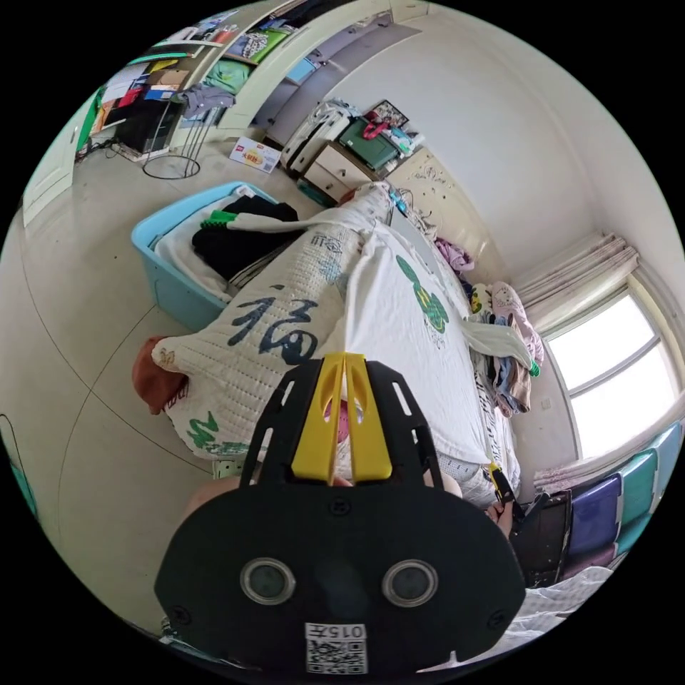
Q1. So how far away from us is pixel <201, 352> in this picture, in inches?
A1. 6.8 inches

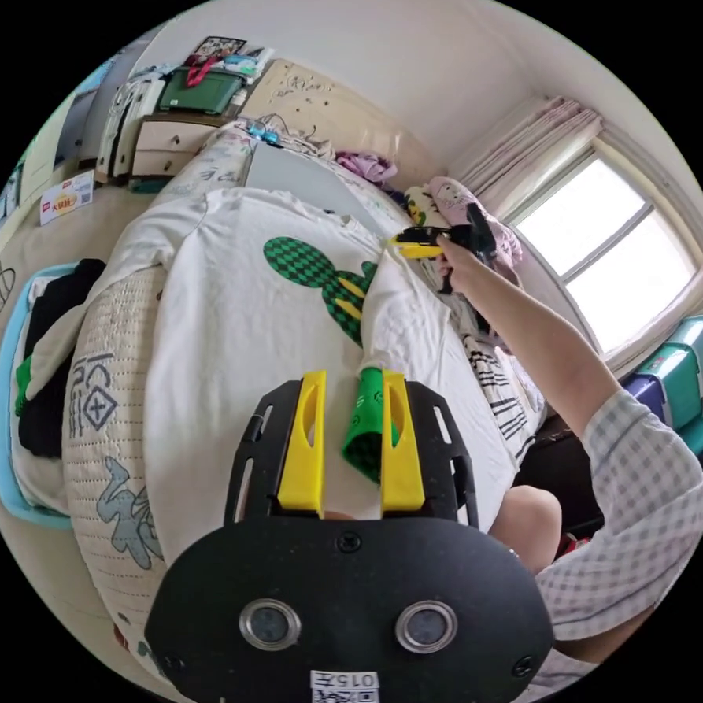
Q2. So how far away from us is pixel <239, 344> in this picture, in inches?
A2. 7.8 inches

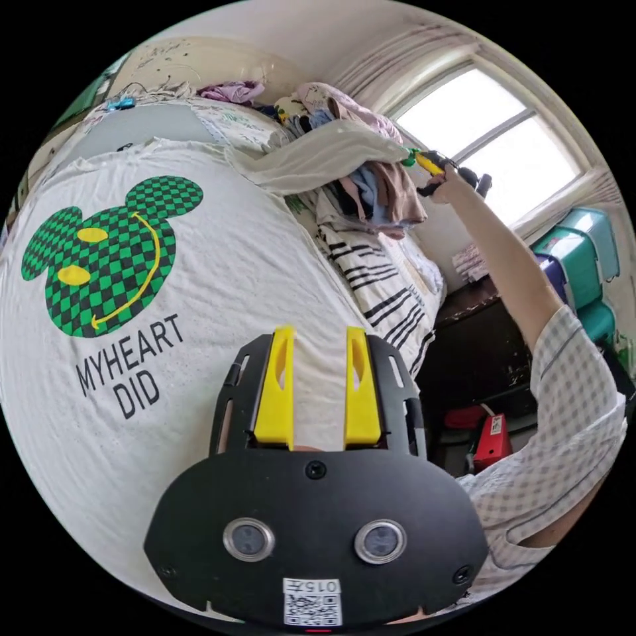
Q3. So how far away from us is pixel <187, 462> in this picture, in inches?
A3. 4.0 inches

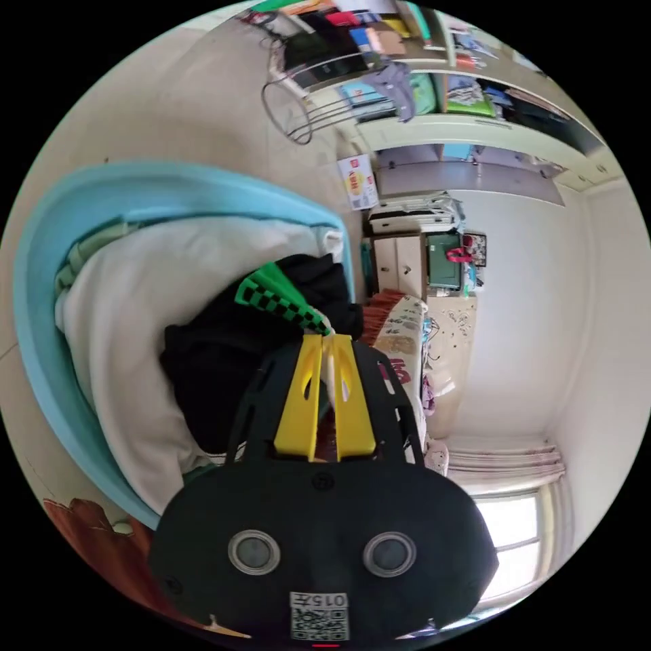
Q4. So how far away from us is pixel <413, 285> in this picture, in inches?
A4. 56.1 inches

